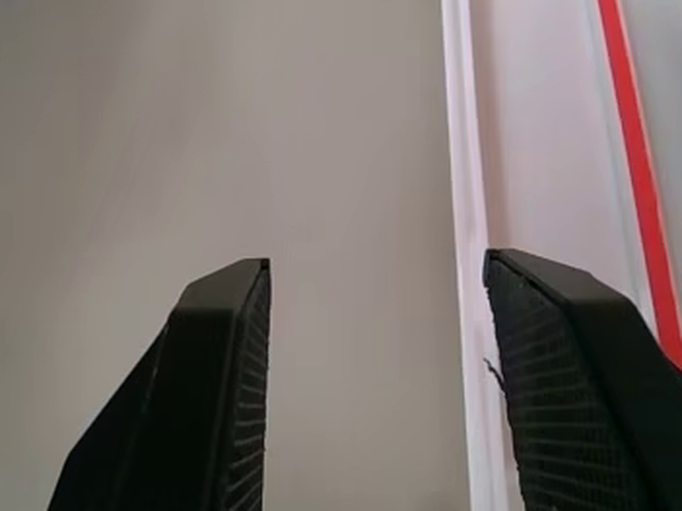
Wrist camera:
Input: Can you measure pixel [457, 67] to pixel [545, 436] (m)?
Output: approx. 0.14m
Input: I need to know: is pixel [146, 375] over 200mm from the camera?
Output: no
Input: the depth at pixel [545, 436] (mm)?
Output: approx. 81mm
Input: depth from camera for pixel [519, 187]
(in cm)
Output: approx. 19cm
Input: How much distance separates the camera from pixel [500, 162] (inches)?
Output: approx. 8in
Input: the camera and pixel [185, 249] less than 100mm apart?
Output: no
